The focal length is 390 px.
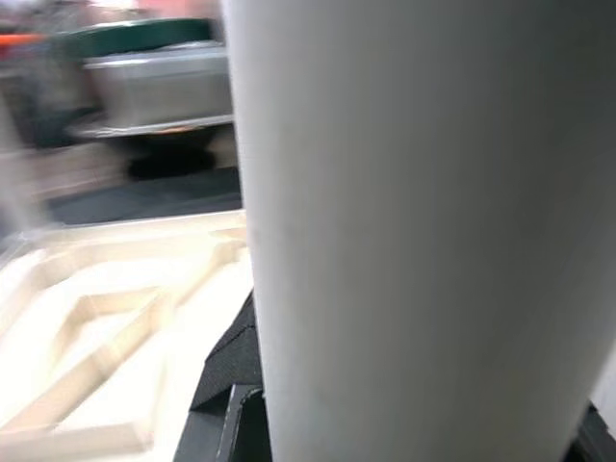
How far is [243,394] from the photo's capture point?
0.063 meters

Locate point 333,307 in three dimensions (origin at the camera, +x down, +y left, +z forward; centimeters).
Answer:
(1.0, -0.3, 4.9)

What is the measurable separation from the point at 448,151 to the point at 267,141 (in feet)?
0.065

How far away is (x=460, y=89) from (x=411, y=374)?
0.115 feet

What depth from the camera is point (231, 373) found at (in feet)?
0.213

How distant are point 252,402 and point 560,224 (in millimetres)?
51

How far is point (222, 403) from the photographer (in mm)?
63

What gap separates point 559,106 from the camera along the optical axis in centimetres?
3.7

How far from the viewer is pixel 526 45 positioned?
1.37 inches

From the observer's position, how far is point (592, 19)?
0.035m

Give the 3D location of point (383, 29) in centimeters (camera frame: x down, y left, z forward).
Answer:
(-1.8, -0.7, 3.6)

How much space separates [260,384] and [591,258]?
5.0cm

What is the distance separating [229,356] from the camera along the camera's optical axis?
0.068 meters

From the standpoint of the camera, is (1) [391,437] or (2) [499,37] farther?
(1) [391,437]

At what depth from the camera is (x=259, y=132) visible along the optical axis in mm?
45

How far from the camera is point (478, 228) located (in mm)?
42

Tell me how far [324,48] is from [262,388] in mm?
51

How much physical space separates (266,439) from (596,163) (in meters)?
0.061

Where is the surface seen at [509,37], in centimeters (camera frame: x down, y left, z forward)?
(-1.7, -1.8, 3.5)
